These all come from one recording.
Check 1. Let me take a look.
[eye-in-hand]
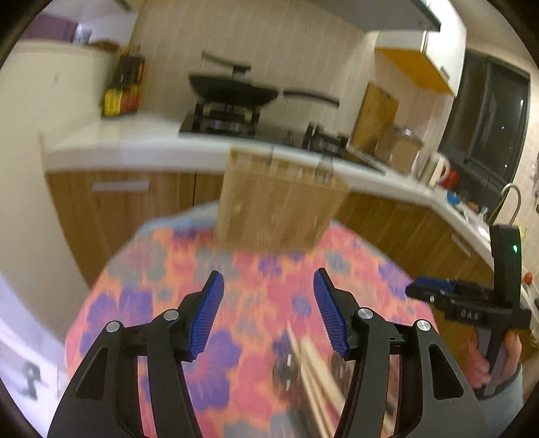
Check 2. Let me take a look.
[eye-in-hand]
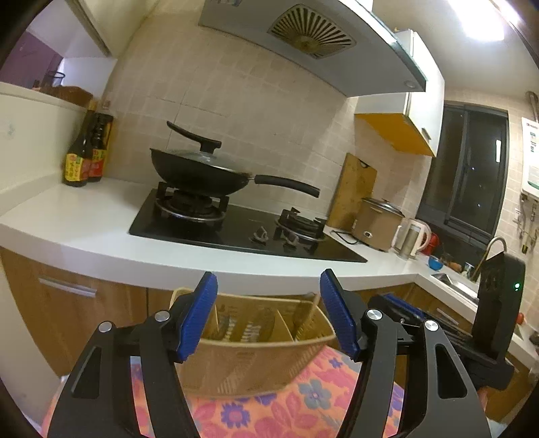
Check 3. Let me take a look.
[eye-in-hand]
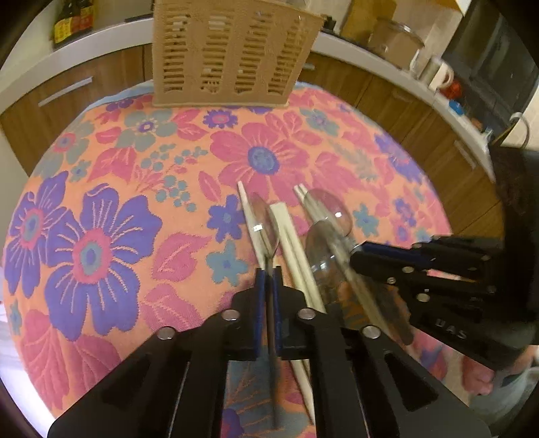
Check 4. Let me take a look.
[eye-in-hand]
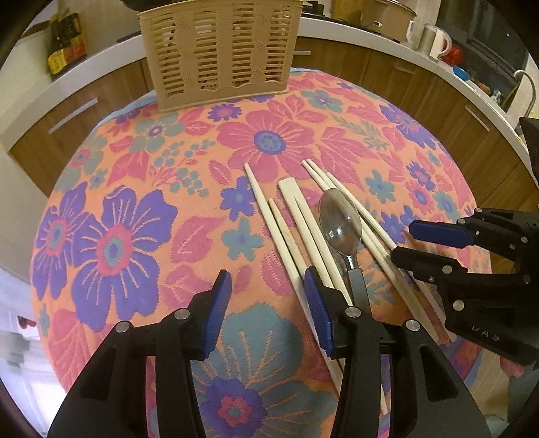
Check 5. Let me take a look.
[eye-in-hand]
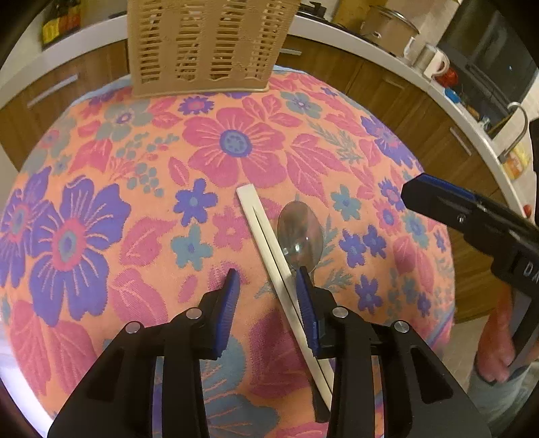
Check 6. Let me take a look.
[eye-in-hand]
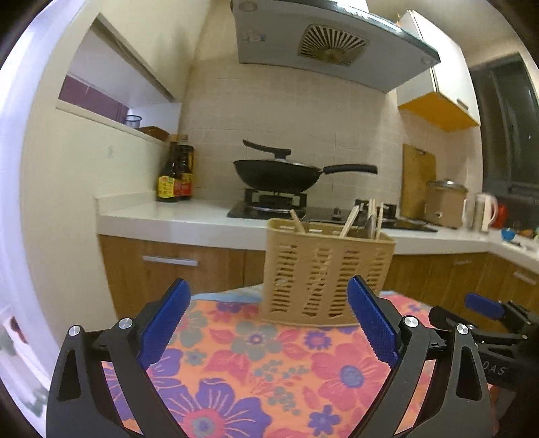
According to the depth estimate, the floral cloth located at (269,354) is 8.7in from the camera.
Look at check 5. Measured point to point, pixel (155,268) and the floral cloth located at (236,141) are 5.1in apart.
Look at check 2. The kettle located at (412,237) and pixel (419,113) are 27.5in apart.
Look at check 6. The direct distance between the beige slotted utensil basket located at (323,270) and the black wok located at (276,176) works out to 16.4in.
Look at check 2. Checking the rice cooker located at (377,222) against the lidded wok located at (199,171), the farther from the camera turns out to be the rice cooker.
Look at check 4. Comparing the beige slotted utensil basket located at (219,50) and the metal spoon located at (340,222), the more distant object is the beige slotted utensil basket.
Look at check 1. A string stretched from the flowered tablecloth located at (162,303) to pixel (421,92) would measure 71.4in.
